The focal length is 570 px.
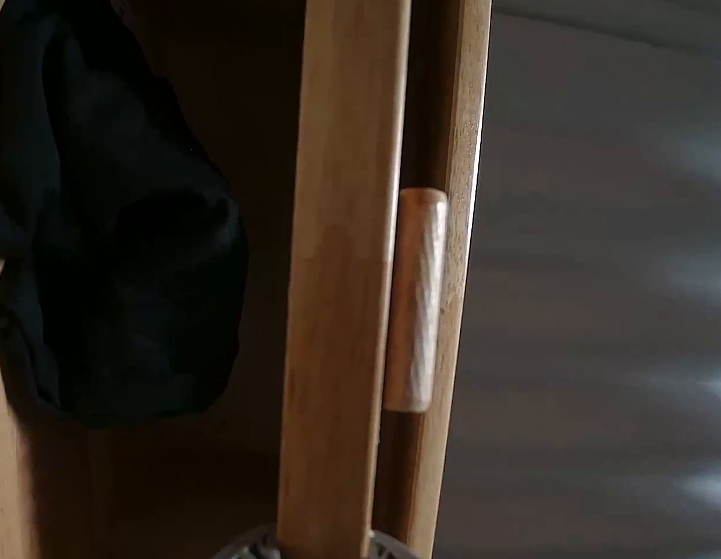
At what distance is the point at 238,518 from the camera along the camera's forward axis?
0.392m

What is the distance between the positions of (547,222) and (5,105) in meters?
1.084

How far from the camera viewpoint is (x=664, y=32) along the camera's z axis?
114.2cm

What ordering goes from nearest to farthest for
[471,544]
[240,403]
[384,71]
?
[384,71] → [240,403] → [471,544]

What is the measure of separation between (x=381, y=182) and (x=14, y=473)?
9.32 inches

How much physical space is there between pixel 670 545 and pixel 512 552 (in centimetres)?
43.3

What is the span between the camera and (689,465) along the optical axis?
126.1 centimetres

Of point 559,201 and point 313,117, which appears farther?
point 559,201

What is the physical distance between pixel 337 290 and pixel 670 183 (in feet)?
4.231

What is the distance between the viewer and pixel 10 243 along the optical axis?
0.700ft

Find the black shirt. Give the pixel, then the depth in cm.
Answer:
(111,225), 23.1 cm

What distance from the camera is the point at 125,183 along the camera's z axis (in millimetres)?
225

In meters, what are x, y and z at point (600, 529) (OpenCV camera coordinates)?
(0.554, 0.550, 1.208)

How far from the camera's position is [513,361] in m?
1.166

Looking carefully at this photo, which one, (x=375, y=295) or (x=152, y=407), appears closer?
(x=375, y=295)

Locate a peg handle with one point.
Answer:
[416,299]

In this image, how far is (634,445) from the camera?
122.7cm

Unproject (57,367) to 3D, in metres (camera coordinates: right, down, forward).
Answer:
(-0.137, 0.036, 0.241)

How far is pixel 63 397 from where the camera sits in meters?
0.242
